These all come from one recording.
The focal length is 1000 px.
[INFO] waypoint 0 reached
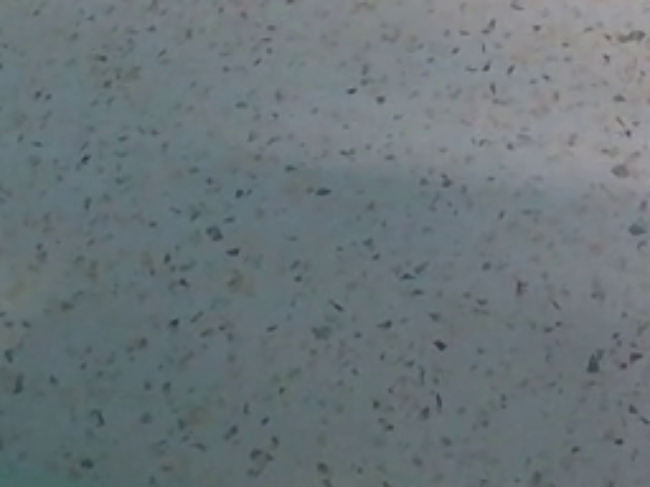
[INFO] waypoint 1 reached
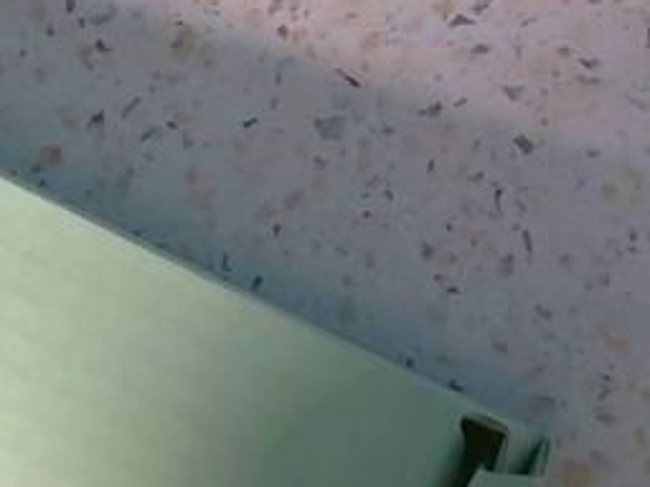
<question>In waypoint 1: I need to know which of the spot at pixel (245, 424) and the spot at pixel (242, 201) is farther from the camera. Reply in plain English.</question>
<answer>From the camera's viewpoint, the farther of the spot at pixel (245, 424) and the spot at pixel (242, 201) is the spot at pixel (242, 201).</answer>
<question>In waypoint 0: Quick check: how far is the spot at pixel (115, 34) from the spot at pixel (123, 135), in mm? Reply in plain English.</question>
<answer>A straight line from the spot at pixel (115, 34) to the spot at pixel (123, 135) would be 37 millimetres long.</answer>
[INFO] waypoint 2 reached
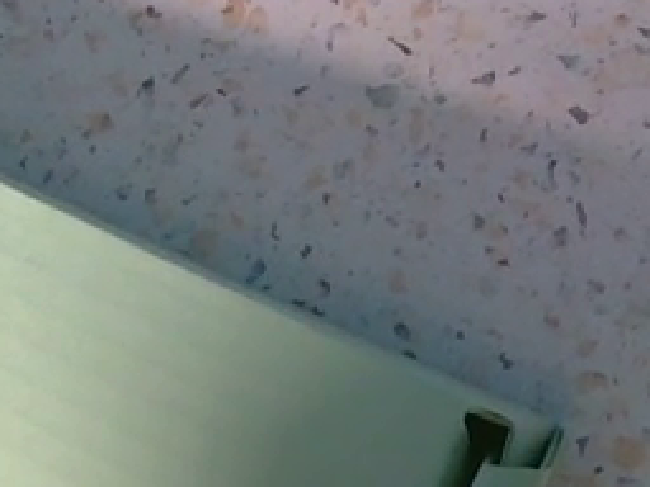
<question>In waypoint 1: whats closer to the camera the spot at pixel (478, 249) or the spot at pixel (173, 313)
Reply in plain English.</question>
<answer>Of the spot at pixel (173, 313) and the spot at pixel (478, 249), the one nearer the lens is the spot at pixel (173, 313).</answer>
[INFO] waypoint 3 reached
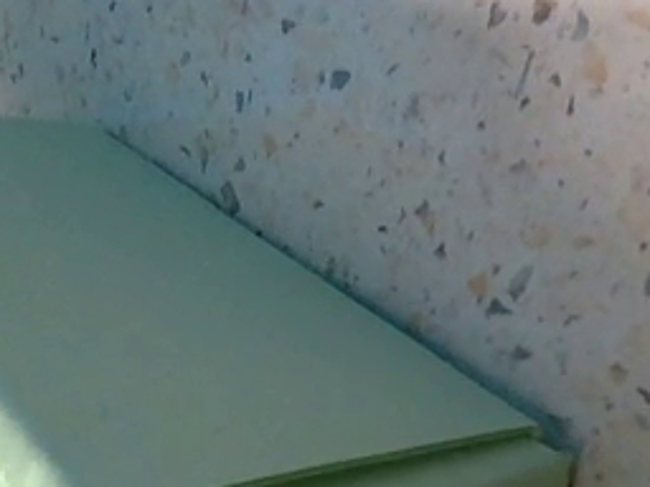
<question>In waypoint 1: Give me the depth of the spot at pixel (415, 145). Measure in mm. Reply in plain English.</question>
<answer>The spot at pixel (415, 145) sits 140 millimetres from the camera.</answer>
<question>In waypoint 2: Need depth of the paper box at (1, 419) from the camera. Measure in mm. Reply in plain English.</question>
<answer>The range from the camera to the paper box at (1, 419) is 109 millimetres.</answer>
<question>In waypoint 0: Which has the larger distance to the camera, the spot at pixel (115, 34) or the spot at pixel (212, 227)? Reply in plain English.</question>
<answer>Of the spot at pixel (115, 34) and the spot at pixel (212, 227), the one sitting further away is the spot at pixel (115, 34).</answer>
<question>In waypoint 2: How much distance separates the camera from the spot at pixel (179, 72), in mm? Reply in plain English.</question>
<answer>Looking through the camera, the spot at pixel (179, 72) is about 151 millimetres away.</answer>
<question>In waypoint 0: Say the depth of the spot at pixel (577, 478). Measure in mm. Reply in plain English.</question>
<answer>Measured from the camera, the spot at pixel (577, 478) is 201 millimetres away.</answer>
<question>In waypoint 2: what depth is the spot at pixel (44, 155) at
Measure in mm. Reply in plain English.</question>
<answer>Looking through the camera, the spot at pixel (44, 155) is about 157 millimetres away.</answer>
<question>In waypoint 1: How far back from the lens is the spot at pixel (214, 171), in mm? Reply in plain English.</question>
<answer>From where the picture was taken, the spot at pixel (214, 171) is about 148 millimetres away.</answer>
